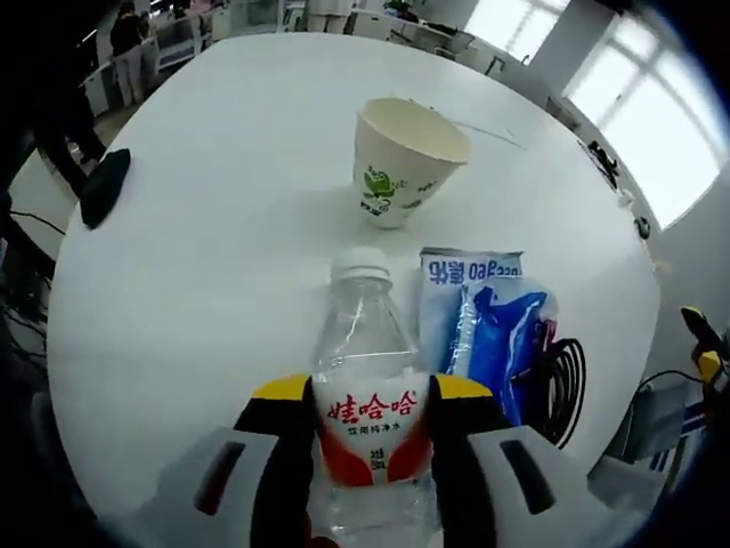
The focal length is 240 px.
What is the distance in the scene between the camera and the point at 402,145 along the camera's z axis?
0.11 m

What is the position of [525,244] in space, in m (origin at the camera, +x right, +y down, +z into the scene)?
(0.170, -0.031, 0.227)

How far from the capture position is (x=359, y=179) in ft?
0.49

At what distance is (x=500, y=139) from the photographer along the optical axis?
0.33 m

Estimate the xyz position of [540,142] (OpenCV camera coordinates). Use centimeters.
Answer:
(42.6, -33.1, 43.2)

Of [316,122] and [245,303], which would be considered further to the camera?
[316,122]

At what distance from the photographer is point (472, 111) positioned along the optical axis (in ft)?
1.18

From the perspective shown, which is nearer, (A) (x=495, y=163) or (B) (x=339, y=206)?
(B) (x=339, y=206)

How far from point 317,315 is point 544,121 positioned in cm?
104.9

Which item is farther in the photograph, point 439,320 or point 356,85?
point 356,85

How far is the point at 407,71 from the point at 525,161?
315mm

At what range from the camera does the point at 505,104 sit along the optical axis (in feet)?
1.62

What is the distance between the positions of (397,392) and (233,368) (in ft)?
0.33

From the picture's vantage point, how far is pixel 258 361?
0.12 m

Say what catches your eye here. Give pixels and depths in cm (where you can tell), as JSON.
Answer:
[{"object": "water bottle", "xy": [366, 387]}, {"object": "table", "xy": [228, 172], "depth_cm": 17.1}]

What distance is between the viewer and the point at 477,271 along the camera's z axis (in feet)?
0.53

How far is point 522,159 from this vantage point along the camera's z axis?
329 mm

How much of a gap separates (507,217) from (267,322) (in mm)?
256
